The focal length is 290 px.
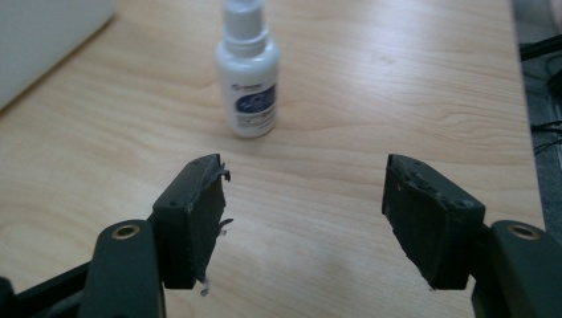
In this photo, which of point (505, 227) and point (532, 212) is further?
point (532, 212)

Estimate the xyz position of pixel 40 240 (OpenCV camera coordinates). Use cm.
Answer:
(-11.2, 3.8, 13.3)

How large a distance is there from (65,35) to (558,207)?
3.643 feet

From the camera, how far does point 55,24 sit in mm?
179

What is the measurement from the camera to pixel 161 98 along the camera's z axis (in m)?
0.181

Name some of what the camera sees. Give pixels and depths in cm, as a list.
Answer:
- small white bottle (248, 73): 12.7 cm

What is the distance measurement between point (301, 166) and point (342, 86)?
0.226 feet

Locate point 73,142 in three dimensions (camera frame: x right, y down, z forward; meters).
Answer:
(-0.117, -0.009, 0.162)

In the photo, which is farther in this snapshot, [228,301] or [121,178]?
[121,178]

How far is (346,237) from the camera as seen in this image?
13.8 cm

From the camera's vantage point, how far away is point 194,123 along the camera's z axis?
0.172m

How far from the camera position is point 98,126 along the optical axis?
16.9 cm

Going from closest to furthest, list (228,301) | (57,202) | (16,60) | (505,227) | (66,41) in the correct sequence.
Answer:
1. (505,227)
2. (228,301)
3. (57,202)
4. (16,60)
5. (66,41)

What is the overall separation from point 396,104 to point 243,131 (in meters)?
0.101

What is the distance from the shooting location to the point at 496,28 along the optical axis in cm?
23.4

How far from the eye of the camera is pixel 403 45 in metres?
0.217

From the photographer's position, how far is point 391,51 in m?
0.214

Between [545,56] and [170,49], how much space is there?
146.1cm
